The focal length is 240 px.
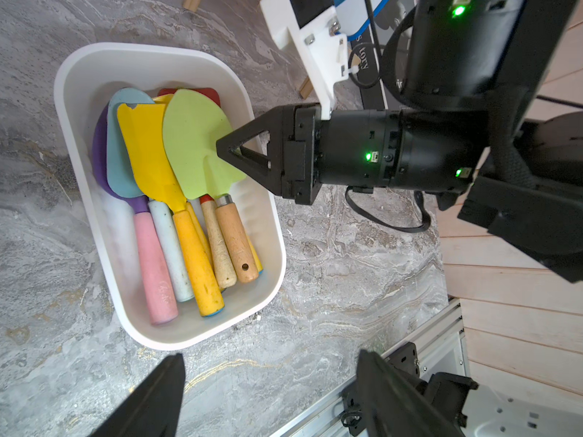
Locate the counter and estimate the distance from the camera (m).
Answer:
(344,283), 0.406 m

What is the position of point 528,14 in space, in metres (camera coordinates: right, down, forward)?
(0.102, -0.083, 0.117)

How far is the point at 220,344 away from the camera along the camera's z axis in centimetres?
28.2

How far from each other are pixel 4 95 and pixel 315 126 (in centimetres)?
26.5

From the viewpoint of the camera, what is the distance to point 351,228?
42.3 cm

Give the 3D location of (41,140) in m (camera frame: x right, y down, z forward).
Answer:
(-0.224, -0.066, 0.202)

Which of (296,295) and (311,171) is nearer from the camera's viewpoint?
(311,171)

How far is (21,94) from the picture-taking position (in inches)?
7.74

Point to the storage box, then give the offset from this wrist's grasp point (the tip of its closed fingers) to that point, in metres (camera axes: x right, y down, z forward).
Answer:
[170,329], offset (-0.102, 0.042, 0.118)

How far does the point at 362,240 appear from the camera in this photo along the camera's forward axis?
17.24 inches

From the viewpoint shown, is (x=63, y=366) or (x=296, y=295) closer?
(x=63, y=366)

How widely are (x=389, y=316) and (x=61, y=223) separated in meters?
0.49

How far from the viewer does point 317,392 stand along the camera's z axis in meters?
0.36

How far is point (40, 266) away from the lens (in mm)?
195

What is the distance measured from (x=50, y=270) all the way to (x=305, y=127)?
24.7cm

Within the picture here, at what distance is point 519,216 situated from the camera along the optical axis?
13.9cm

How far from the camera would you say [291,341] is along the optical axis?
340 mm

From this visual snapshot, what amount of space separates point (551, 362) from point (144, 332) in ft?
2.43

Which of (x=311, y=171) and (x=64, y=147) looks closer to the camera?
(x=311, y=171)
